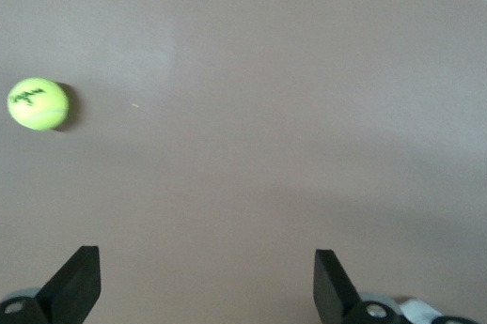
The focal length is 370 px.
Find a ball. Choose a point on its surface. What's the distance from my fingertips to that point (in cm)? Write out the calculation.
Where the fingertips would meet: at (207, 269), depth ≈ 16.4 cm
Ball: at (38, 103), depth ≈ 45.6 cm
Ahead = object depth - fingertip depth = 45.6 - 16.4 = 29.2 cm
Right of the fingertips ≈ -23.2 cm
Down from the fingertips ≈ -9.8 cm
Straight-line distance = √(ahead² + right² + down²) = √(29.2² + (-23.2)² + (-9.8)²) = 38.6 cm
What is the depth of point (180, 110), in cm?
50.2
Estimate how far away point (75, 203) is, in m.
0.53
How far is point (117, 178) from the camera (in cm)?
51.7
